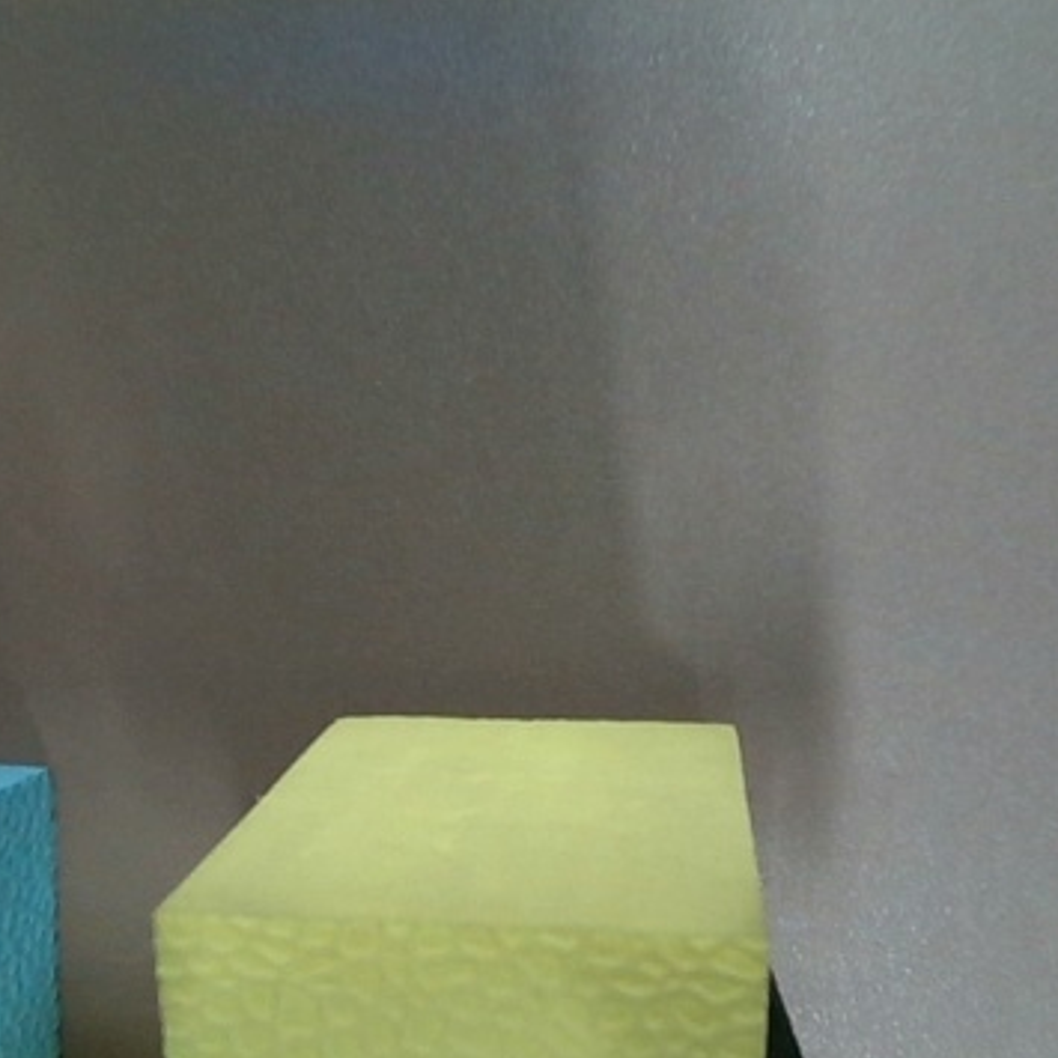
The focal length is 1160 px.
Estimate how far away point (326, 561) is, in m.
0.188
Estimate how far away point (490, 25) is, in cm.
18.1
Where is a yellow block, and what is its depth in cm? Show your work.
Location: (463, 973)
Opposite edges: (162, 1013), (764, 1013)
Apparent span = 764 - 162 = 602 px
Real span: about 5.7 cm
Distance = focal length * real span / apparent span = 1160 * 5.7 / 602 = 11.0 cm
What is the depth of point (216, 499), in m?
0.188
